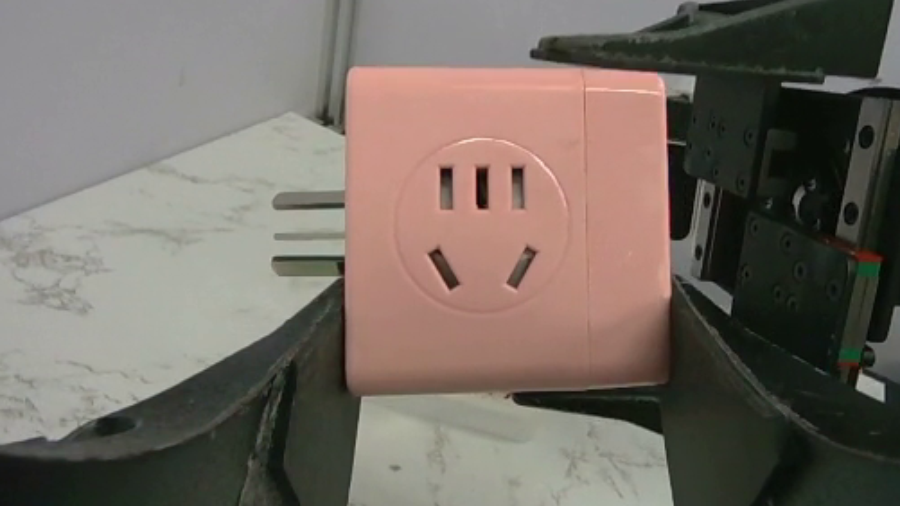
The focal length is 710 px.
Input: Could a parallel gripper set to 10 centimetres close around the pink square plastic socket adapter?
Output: yes
